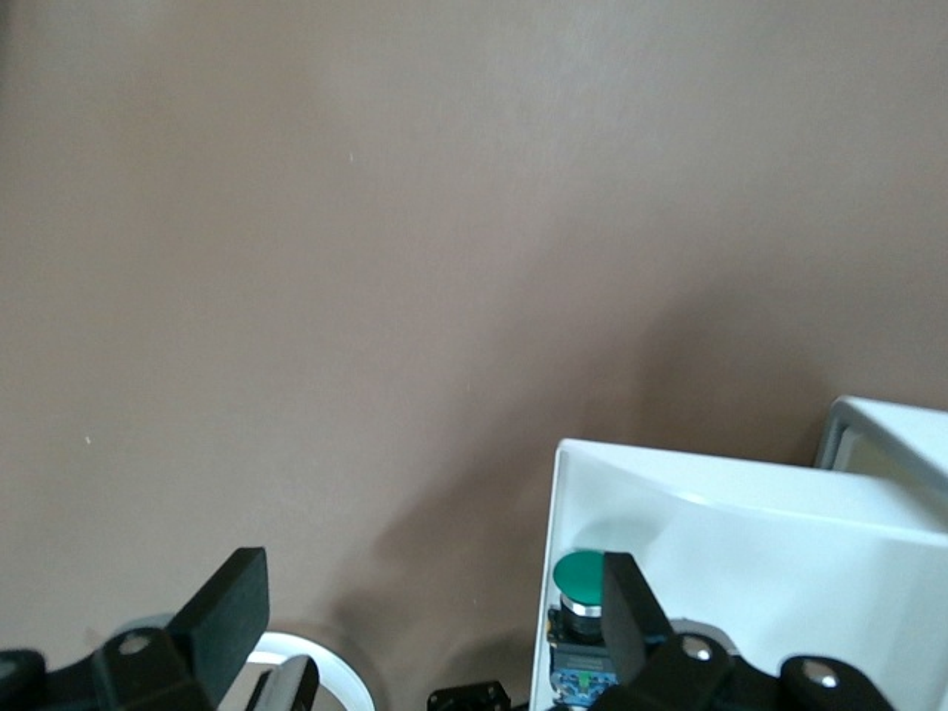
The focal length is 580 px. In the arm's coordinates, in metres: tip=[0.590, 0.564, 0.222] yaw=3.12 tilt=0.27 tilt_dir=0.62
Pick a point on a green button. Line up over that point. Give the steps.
Green button: at (578, 573)
Spot straight below the gripper: (531, 356)
Error right in the picture ~ 0.038 m
Error up in the picture ~ -0.079 m
Picture right, in the arm's axes = (cos(yaw), sin(yaw)) = (cos(3.12), sin(3.12)) = (-1.000, 0.022)
Picture up, in the arm's axes = (-sin(yaw), cos(yaw)) = (-0.022, -1.000)
Move = error right * picture right + error up * picture up = 0.038 * (-1.000, 0.022) + (-0.079) * (-0.022, -1.000) = (-0.036, 0.080) m
Target = tip + move = (0.590, 0.564) + (-0.036, 0.080) = (0.554, 0.644) m
Distance to move = sqrt((-0.036)**2 + 0.080**2) = 0.088 m
Lined up to begin with (within 0.02 m)? 0.088 >= 0.02, so no
